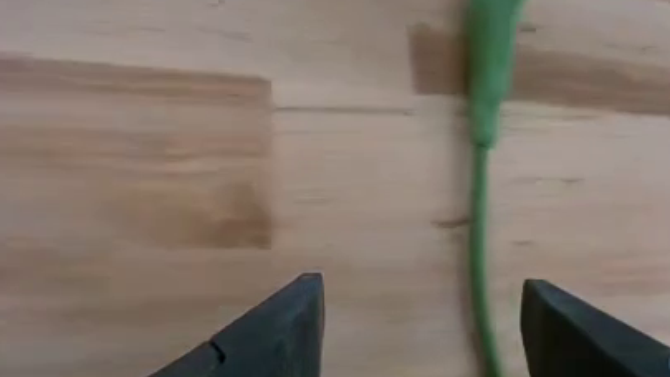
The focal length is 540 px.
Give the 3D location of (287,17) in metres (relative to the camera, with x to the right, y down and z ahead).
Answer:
(-0.012, -0.045, 0.145)

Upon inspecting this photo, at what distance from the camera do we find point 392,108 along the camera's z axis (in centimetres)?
14.7

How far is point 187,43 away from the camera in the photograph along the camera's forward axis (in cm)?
13.7

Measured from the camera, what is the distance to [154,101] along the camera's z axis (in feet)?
0.433

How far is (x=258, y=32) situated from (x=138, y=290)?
7.1cm

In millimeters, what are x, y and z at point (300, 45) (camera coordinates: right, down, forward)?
(-9, -38, 144)

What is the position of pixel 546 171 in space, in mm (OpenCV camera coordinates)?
(63, -5, 154)

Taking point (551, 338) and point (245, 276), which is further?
point (245, 276)

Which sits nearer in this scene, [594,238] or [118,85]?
[118,85]

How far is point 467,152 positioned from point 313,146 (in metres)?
0.044

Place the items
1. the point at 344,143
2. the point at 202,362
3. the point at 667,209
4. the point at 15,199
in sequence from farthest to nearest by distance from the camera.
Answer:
1. the point at 667,209
2. the point at 344,143
3. the point at 15,199
4. the point at 202,362

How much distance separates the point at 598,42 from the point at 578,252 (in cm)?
7.1

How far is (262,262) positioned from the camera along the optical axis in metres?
0.129

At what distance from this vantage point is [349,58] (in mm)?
147

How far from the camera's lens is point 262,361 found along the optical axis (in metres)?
0.069

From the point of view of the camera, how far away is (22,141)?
0.404ft

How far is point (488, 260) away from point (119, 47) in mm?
108

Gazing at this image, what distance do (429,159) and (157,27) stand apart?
7.6 centimetres

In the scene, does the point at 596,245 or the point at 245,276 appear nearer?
the point at 245,276

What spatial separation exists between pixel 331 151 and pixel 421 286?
0.138 ft

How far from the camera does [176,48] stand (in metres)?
0.136

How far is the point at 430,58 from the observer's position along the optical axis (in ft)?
0.503

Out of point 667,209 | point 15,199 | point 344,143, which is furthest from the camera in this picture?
point 667,209
